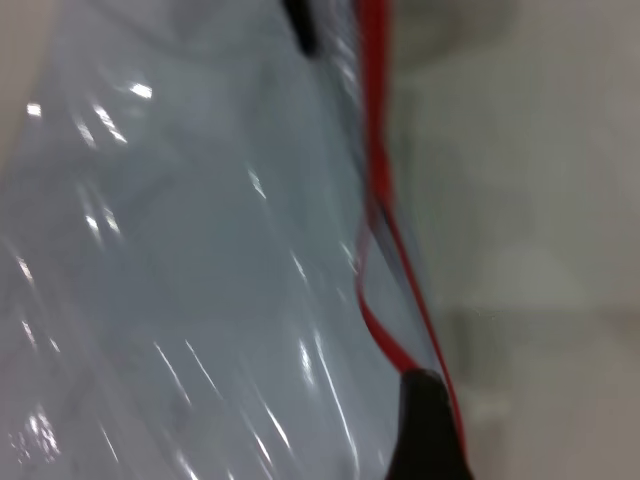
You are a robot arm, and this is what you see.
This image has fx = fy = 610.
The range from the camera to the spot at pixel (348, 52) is 27.2 cm.
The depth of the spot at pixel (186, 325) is 26.4 cm.
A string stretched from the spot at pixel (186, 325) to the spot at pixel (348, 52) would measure 14.0 cm.
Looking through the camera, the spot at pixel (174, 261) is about 27.0 cm away.
